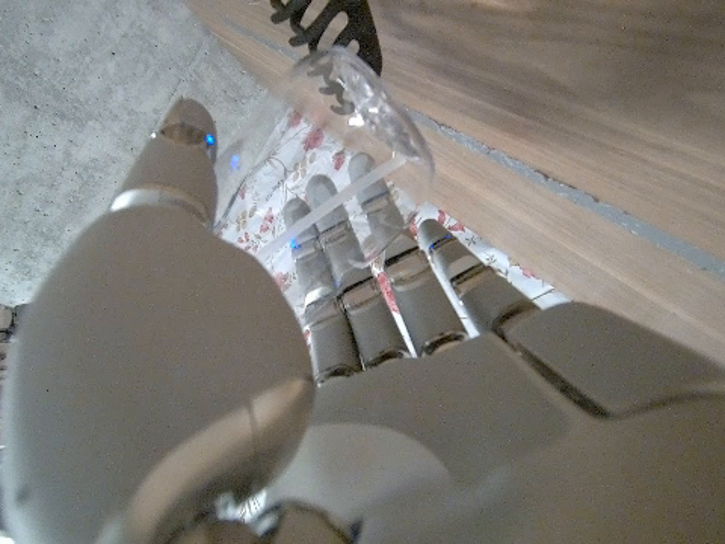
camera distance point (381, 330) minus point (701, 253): -72 millimeters.
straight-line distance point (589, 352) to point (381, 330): 62 millimeters.
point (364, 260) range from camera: 130 millimeters.
